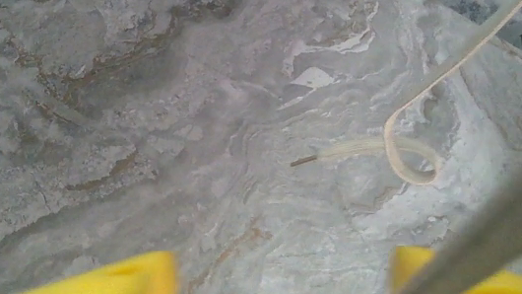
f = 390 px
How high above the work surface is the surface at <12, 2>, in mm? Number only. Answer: 0
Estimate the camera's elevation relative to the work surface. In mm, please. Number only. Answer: 195
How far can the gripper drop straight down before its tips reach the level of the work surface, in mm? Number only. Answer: 105
